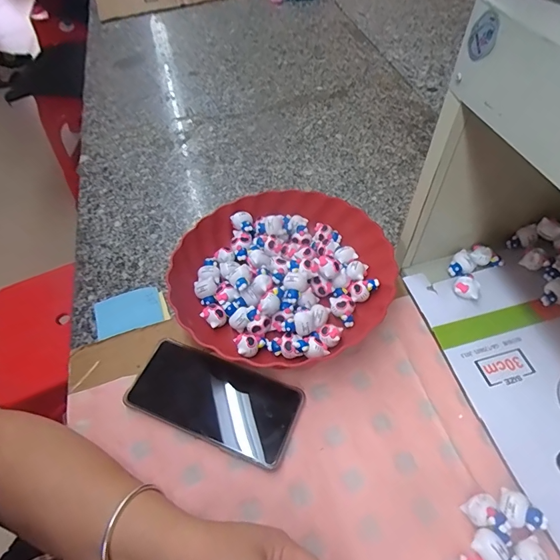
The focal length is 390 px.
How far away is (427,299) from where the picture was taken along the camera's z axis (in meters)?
0.42

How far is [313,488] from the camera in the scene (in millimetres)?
339

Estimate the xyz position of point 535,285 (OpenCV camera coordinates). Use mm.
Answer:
(282, 6, 430)

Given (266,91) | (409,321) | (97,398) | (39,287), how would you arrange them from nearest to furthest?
(97,398) → (409,321) → (266,91) → (39,287)

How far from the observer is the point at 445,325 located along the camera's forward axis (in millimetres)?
403

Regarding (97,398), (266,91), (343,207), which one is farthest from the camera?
(266,91)

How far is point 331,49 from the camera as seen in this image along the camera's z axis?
2.588ft

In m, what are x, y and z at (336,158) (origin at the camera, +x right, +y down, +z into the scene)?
(0.087, -0.188, 0.604)

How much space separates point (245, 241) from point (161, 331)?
0.14 metres

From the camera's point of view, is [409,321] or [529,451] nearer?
[529,451]

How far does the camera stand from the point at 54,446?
298mm

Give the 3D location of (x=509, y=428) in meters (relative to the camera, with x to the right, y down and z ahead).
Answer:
(0.206, 0.133, 0.350)

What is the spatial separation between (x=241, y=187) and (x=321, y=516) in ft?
1.42

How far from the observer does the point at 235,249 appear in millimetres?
468

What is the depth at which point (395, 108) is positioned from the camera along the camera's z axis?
0.67 m

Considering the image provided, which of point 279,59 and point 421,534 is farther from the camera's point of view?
point 279,59

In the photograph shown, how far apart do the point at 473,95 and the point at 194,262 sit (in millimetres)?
320

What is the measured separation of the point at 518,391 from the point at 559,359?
0.06m

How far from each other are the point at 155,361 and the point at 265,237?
0.19m

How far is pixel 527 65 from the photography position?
22.4cm

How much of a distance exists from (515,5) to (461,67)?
45 millimetres

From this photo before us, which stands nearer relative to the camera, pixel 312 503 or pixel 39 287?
pixel 312 503

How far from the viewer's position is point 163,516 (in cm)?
28.0
